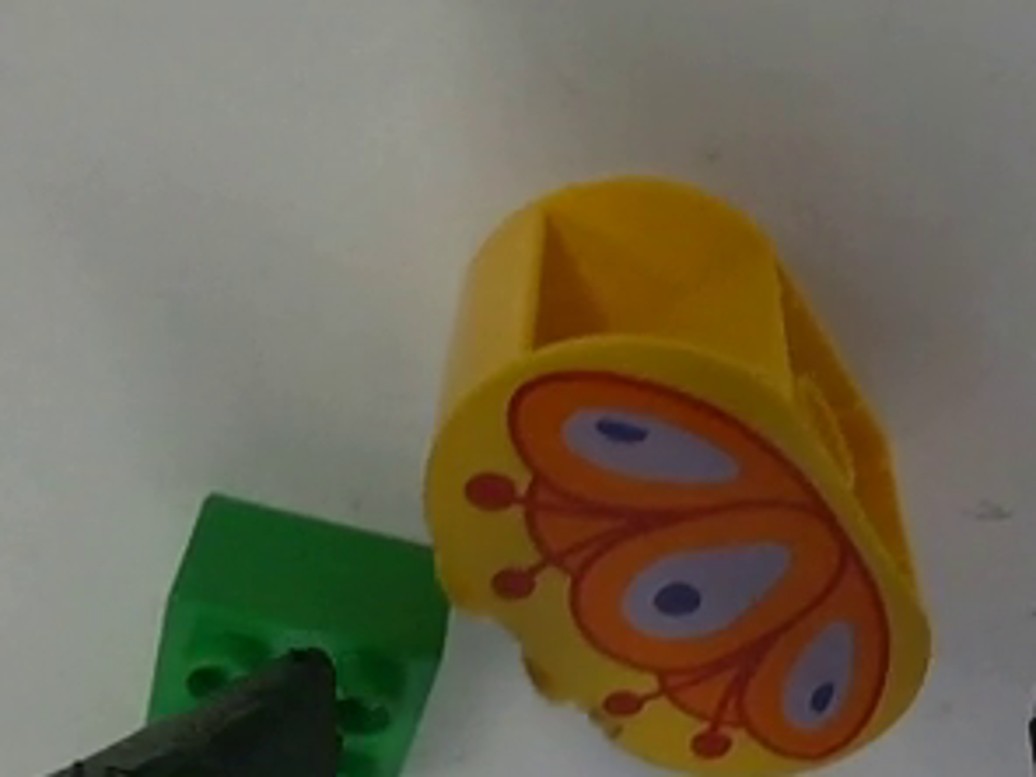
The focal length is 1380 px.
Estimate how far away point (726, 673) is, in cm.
14.6
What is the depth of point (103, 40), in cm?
13.0
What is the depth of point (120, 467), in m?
0.16
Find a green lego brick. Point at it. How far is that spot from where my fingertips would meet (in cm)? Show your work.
Where the fingertips would meet: at (678, 681), depth ≈ 14.9 cm
Green lego brick: at (274, 579), depth ≈ 16.1 cm
Forward = object depth - fingertip depth = 16.1 - 14.9 = 1.2 cm
Right of the fingertips ≈ -4.8 cm
Down from the fingertips ≈ -1.0 cm
Straight-line distance = sqrt(forward^2 + right^2 + down^2) = sqrt(1.2^2 + (-4.8)^2 + (-1.0)^2) = 5.0 cm
